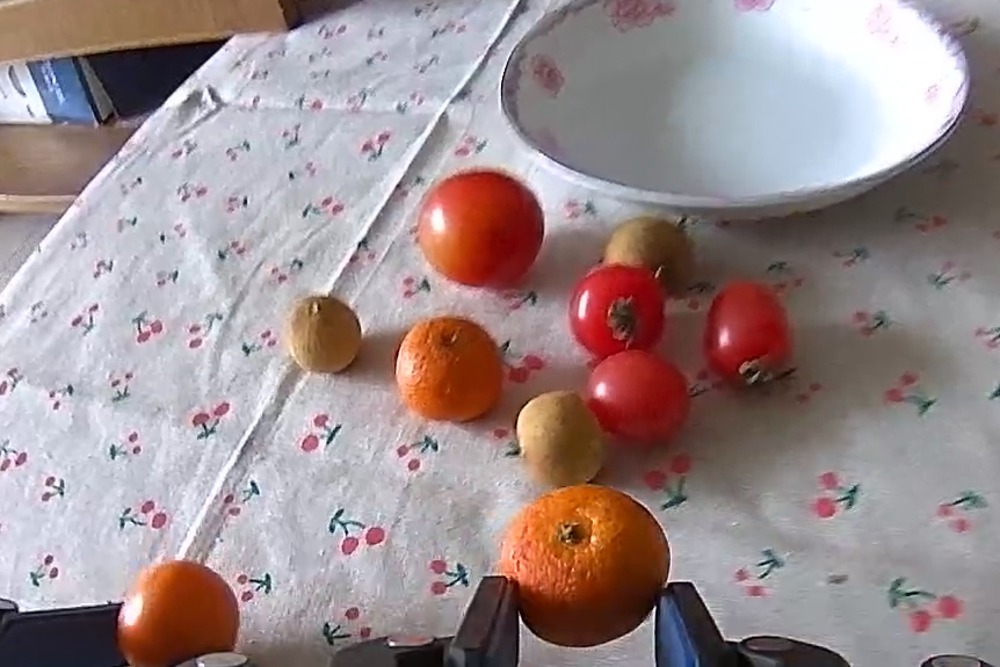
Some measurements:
Where should a highlight box go to cover the brown longan, right or left?
A) right
B) left
Answer:
B
Would a robot be mistaken if it reported that the brown longan appears left of the large tomato at [479, 229] in the camera image?
A) yes
B) no
Answer:
B
